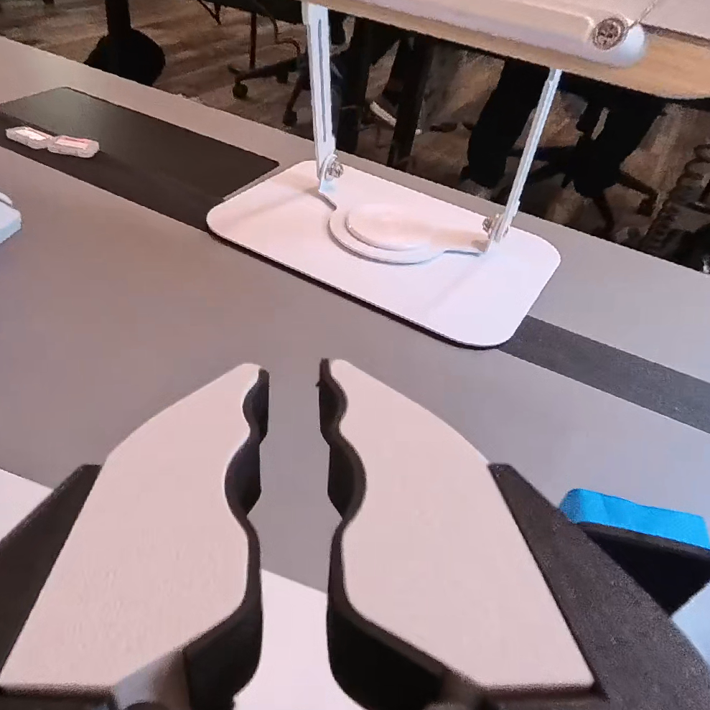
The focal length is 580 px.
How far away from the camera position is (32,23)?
3.334m

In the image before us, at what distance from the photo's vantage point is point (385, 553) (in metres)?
0.078

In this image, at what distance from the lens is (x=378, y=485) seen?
0.294 feet

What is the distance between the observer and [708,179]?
2.773 metres

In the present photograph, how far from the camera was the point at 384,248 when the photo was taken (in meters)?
0.408

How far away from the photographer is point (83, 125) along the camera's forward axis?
51.3 centimetres

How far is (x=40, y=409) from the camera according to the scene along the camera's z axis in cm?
25.6

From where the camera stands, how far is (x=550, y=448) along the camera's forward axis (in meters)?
0.297
